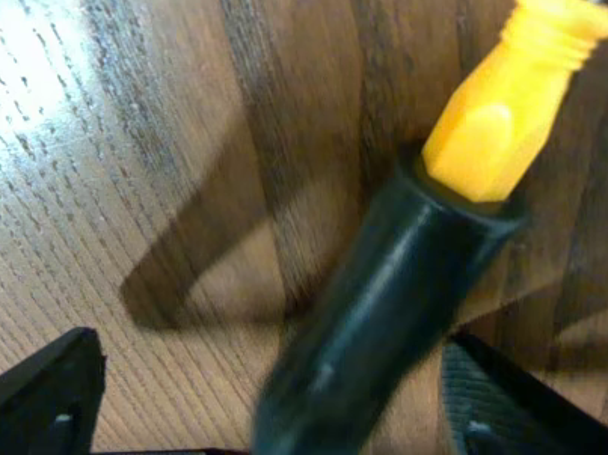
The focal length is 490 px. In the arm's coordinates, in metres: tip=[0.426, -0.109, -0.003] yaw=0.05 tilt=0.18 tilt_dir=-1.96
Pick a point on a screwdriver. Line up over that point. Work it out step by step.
Screwdriver: pixel (445, 213)
Spot straight below the gripper: (273, 350)
Error right in the image ≈ 0.024 m
Error up in the image ≈ 0.042 m
Image right, in the arm's axes = (cos(yaw), sin(yaw)) = (cos(0.05), sin(0.05)) = (0.999, 0.050)
Image up, in the arm's axes = (-sin(yaw), cos(yaw)) = (-0.050, 0.999)
Move = error right * image right + error up * image up = 0.024 * (0.999, 0.050) + 0.042 * (-0.050, 0.999) = (0.022, 0.043) m
Goal = tip + move = (0.426, -0.109) + (0.022, 0.043) = (0.448, -0.066) m
Length of the move = sqrt(0.022^2 + 0.043^2) = 0.048 m
Already lined up (within 0.02 m)? 0.048 >= 0.02, so no
